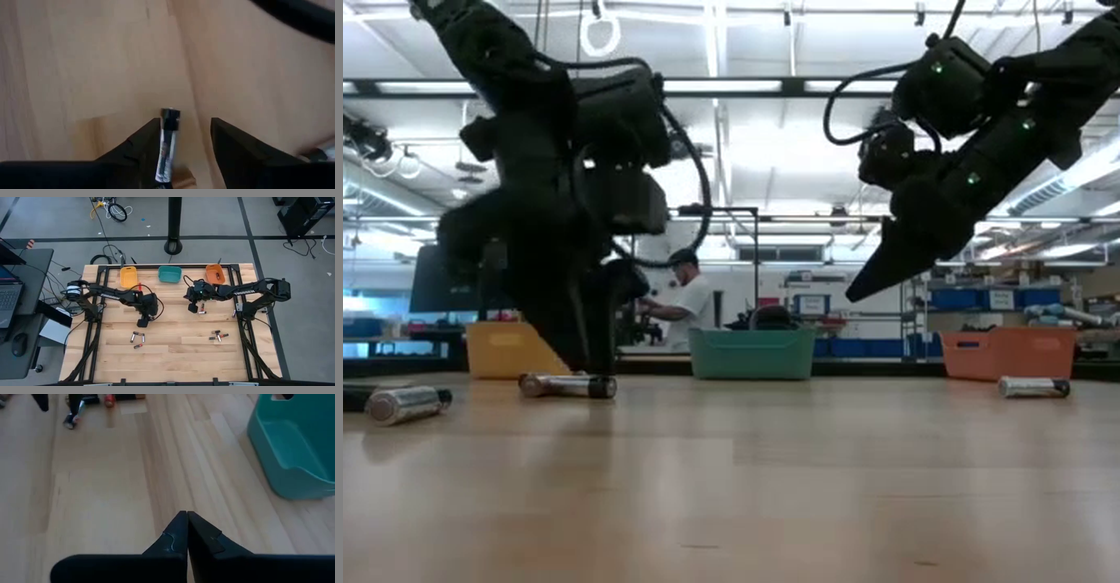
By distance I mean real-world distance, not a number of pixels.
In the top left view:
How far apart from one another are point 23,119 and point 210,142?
130 mm

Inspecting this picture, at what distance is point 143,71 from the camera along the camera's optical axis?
12.3 centimetres

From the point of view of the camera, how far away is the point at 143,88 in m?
0.122

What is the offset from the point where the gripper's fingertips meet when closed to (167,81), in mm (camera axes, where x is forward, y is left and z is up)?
(15, 11, 30)

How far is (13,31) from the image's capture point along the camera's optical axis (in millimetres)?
114

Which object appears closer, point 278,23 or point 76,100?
point 76,100

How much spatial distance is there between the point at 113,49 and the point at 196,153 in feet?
0.317

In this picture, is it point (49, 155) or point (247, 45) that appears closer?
point (49, 155)

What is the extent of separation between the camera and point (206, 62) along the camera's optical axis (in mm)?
129

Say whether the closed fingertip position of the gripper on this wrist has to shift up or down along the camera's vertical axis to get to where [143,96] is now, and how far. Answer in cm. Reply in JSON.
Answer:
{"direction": "up", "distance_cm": 1.9}

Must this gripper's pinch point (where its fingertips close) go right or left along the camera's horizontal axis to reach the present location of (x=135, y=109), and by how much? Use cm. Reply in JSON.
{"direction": "left", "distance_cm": 3.4}

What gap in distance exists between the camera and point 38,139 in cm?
11.2

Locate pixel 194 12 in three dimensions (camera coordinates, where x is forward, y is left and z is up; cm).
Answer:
(13.0, -2.0, 6.4)

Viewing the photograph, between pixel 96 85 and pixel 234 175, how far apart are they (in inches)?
3.96

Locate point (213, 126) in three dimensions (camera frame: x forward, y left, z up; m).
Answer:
(0.097, -0.026, -0.017)

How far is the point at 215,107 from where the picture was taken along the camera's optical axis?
0.128 metres

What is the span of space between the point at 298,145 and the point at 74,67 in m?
0.181

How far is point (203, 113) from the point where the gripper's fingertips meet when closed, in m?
0.024

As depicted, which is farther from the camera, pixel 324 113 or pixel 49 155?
pixel 324 113

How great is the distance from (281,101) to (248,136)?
0.080 m

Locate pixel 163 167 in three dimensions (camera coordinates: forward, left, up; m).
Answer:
(0.112, 0.004, -0.047)

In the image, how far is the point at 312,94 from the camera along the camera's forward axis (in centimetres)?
13.8

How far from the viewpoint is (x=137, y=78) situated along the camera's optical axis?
12.2 cm

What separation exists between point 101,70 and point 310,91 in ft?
0.543

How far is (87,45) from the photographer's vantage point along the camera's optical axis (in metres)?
0.120
